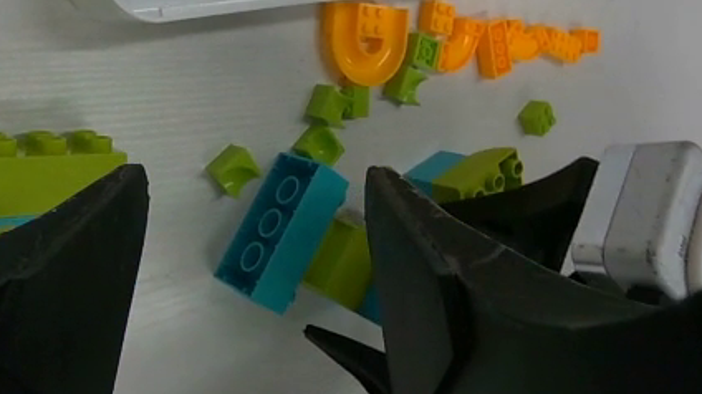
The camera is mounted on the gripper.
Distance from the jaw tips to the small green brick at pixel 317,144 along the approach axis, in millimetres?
95 mm
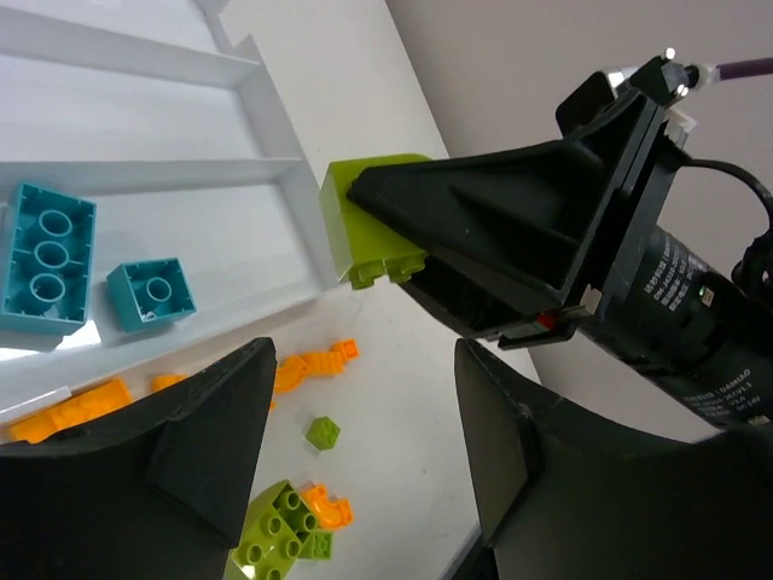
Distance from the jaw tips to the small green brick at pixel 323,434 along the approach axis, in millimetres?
44 mm
